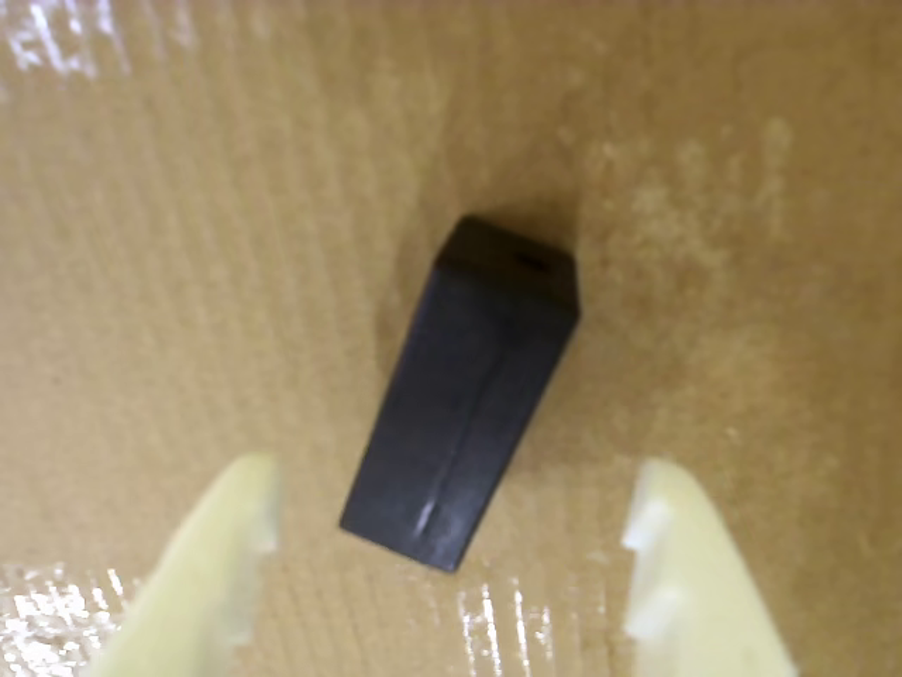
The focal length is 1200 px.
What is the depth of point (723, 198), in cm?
13.2
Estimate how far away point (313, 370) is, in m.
0.14
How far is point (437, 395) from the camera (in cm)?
12.3
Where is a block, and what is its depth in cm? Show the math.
Position in the image: (464, 389)
Opposite edges: (401, 553), (526, 239)
Size in the image = sqrt((526 - 401)^2 + (553 - 239)^2) = 338 px
Real size ≈ 3.7 cm
Depth = focal length * real size / size in the image = 1200 * 3.7 / 338 = 13.1 cm
